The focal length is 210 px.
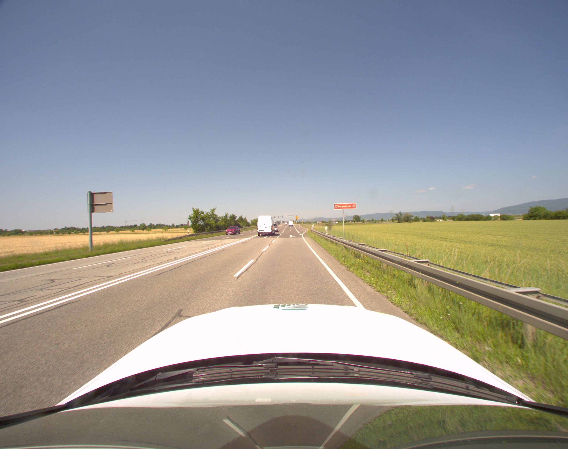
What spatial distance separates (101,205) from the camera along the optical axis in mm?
18895

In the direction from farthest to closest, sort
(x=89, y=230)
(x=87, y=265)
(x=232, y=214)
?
(x=232, y=214), (x=89, y=230), (x=87, y=265)

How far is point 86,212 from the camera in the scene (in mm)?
18760

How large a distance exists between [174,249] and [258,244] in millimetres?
5877

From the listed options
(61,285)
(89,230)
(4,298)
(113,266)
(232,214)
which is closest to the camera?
(4,298)

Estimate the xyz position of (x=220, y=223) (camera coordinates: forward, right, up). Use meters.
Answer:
(57.25, -18.03, -0.01)

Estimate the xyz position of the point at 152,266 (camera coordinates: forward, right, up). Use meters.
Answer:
(8.11, -5.17, -1.63)

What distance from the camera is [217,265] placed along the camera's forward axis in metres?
8.13

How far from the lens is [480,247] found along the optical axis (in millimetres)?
15323

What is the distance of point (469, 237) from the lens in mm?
24578

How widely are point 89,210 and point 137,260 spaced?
13.6 m

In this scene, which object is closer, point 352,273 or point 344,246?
point 352,273

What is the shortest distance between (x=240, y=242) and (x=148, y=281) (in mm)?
12521

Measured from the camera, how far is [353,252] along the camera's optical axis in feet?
30.0

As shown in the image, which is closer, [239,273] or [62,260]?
[239,273]

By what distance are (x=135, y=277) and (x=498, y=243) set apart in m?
26.1

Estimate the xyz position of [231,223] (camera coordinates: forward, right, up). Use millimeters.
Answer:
(66625, -17769, 25)

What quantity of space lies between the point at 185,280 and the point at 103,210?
18841 millimetres

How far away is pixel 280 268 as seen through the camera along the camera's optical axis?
293 inches

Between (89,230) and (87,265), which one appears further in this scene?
(89,230)

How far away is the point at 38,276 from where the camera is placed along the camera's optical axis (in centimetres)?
745

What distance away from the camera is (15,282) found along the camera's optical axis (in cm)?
662

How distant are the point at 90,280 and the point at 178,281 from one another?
2.76 m
